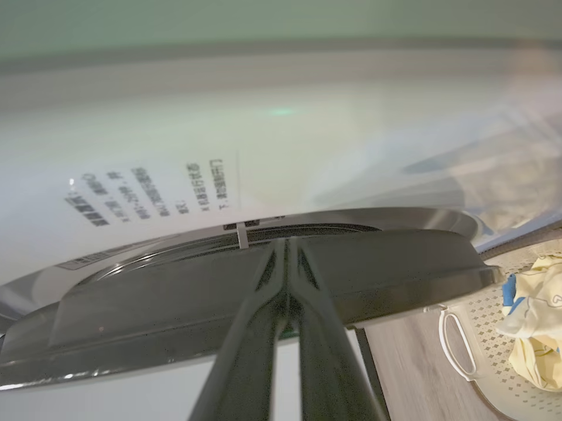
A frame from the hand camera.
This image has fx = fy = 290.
**Who is nearer to the camera, the spot at pixel (497, 256) or the spot at pixel (493, 366)?**
the spot at pixel (497, 256)

**What distance is the spot at pixel (524, 391) from the camera at? No need to be exact.**
375mm

**How far away does the spot at pixel (550, 334) sit from the point where this was shot? No need to be exact.**
287mm

**Of the spot at pixel (531, 375) and the spot at pixel (545, 269), which sits deeper in the scene?**
the spot at pixel (531, 375)

**Give the depth of the spot at pixel (508, 344) relative to the camera. No need to be exact.**
401mm

